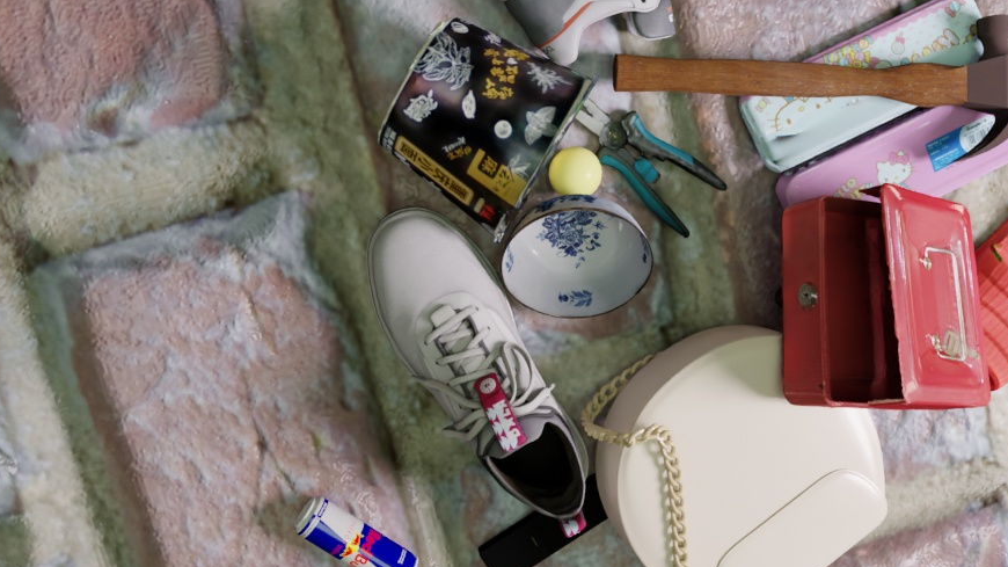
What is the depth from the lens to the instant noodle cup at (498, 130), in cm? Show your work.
Edge pixels: (544, 55), (454, 204)
True span across the view ≈ 12.2 cm
Span in the image = √((544 - 454)² + (204 - 55)²) = 174 px
Focal length ≈ 1060 px
Depth = focal length × true span / span in the image = 1060 × 12.2 / 174 = 74.3 cm
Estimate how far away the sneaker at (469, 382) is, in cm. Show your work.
Edge pixels: (388, 214), (563, 519)
True span across the view ≈ 25.2 cm
Span in the image = √((563 - 388)² + (519 - 214)²) = 352 px
Depth = focal length × true span / span in the image = 1060 × 25.2 / 352 = 75.9 cm
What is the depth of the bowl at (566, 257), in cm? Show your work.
Edge pixels: (499, 259), (653, 259)
True span across the view ≈ 11.5 cm
Span in the image = 653 - 499 = 154 px
Depth = focal length × true span / span in the image = 1060 × 11.5 / 154 = 79.2 cm
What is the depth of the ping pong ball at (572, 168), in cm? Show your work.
Edge pixels: (547, 171), (602, 171)
True span across the view ≈ 4.1 cm
Span in the image = 602 - 547 = 55 px
Depth = focal length × true span / span in the image = 1060 × 4.1 / 55 = 79.0 cm
